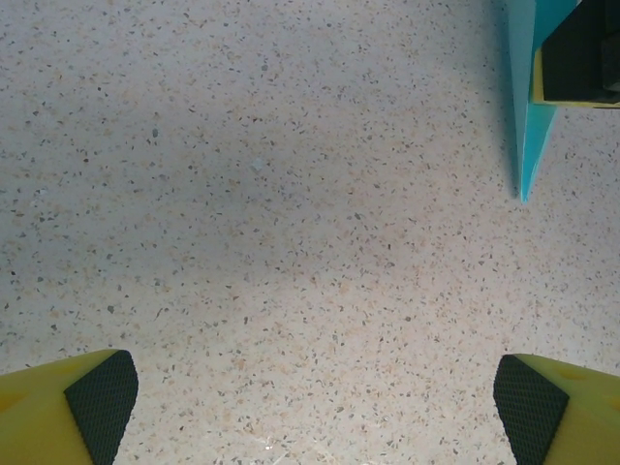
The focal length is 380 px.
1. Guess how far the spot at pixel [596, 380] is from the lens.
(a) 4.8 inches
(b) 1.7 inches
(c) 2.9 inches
(c)
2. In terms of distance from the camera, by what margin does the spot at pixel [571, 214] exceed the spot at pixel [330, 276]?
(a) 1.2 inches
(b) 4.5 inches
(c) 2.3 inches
(c)
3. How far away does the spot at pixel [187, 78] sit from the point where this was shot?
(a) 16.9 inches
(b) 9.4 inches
(b)
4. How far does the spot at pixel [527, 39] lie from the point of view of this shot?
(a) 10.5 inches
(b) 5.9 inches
(a)
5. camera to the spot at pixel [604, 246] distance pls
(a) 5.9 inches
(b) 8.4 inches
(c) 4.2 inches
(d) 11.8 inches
(d)
